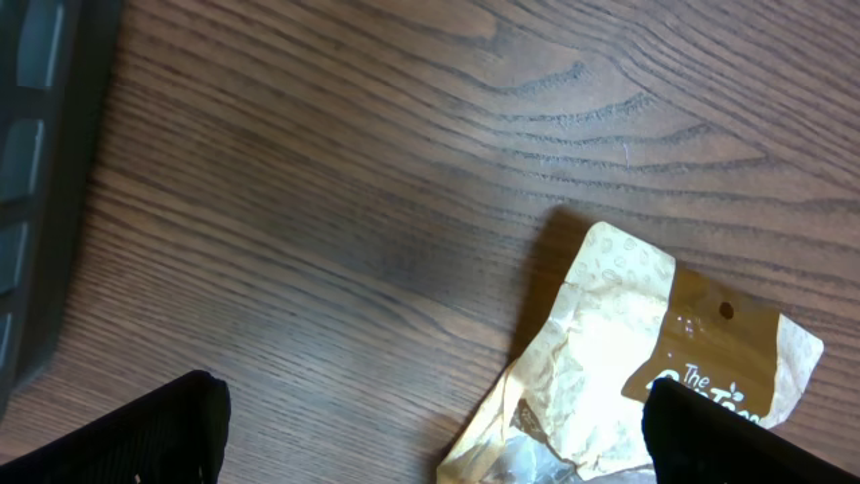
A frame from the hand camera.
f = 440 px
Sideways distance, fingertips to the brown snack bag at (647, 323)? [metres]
0.09 metres right, more or less.

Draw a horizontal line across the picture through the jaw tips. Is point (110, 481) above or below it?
In the picture, point (110, 481) is below the jaw tips.

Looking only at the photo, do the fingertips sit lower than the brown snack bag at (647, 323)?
Yes.

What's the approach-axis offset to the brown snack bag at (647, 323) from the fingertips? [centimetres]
About 7 centimetres.

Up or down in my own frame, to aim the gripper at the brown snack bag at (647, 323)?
You'd move down.

